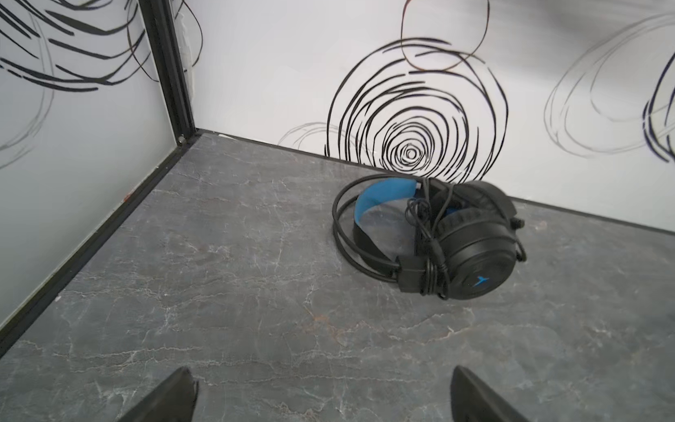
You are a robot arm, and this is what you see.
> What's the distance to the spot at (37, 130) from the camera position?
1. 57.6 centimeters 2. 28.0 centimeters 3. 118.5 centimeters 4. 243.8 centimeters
2
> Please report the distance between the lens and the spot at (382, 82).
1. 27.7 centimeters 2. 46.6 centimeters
2
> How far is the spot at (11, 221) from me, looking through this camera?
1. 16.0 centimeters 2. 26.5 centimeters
2
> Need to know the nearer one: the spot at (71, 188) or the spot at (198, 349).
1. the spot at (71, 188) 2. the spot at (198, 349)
2
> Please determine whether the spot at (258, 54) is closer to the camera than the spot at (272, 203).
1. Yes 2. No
2
